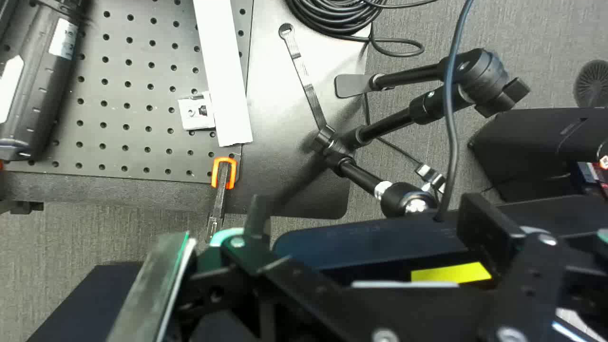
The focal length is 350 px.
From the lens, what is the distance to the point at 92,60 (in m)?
0.458

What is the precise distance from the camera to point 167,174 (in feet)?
1.648

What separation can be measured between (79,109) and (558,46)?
1.740m

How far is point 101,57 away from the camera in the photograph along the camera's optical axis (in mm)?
459

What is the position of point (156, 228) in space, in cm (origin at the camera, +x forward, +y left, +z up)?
(126.7, 53.8, -20.3)

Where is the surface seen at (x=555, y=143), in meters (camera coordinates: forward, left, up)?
(1.064, -0.765, 0.089)

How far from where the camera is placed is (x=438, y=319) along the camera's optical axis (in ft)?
0.281

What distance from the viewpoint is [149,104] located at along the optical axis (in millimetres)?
479

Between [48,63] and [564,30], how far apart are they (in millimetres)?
1791

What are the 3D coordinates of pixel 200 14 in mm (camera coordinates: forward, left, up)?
(443, 132, 200)

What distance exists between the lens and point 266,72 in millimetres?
502

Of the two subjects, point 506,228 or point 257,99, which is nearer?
point 506,228

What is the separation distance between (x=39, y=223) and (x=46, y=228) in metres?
0.025

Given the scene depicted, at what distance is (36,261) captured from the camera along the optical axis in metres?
1.197

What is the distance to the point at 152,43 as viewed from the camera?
47.3 cm

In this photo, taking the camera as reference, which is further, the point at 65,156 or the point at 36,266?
the point at 36,266

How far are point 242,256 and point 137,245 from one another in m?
1.315

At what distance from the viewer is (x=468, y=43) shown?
1.390m

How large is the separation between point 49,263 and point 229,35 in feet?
3.920

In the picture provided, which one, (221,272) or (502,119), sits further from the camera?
(502,119)

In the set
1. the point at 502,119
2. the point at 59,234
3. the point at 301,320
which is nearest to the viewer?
the point at 301,320

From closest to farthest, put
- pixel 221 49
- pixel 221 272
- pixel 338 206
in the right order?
1. pixel 221 272
2. pixel 221 49
3. pixel 338 206

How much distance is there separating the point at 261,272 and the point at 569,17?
6.132 ft
